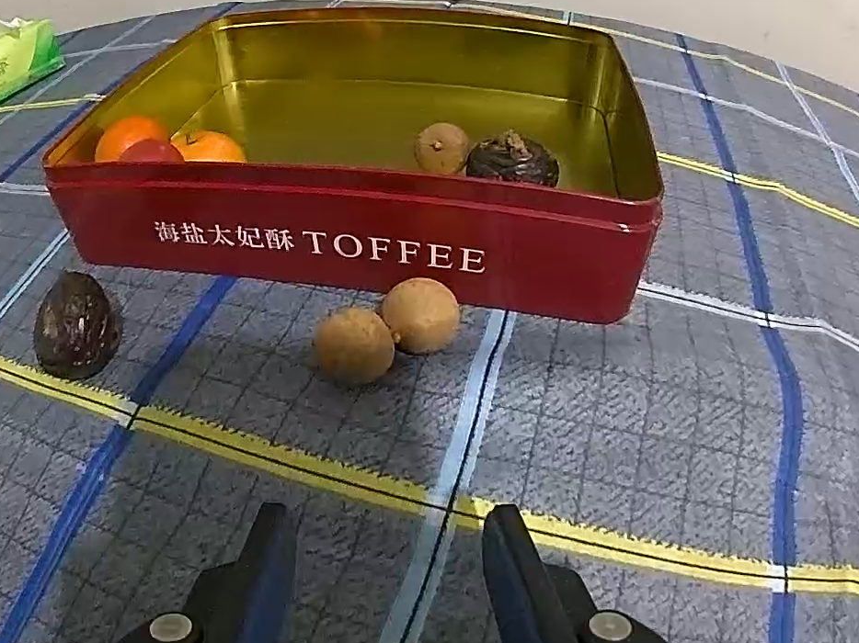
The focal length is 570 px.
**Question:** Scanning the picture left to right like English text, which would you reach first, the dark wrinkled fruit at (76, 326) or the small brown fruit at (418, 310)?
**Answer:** the dark wrinkled fruit

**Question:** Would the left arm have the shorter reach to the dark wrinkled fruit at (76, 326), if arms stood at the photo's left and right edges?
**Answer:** yes

